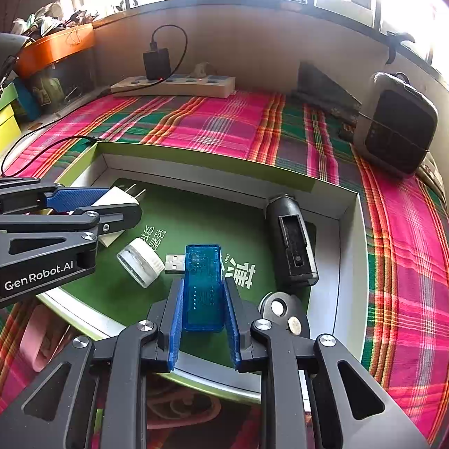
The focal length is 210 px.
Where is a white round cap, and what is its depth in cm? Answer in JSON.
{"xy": [142, 262], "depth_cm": 11.8}
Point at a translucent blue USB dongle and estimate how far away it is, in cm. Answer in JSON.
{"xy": [204, 286], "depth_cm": 11.6}
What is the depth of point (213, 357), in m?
0.107
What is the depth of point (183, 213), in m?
0.167
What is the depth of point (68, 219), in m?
0.090
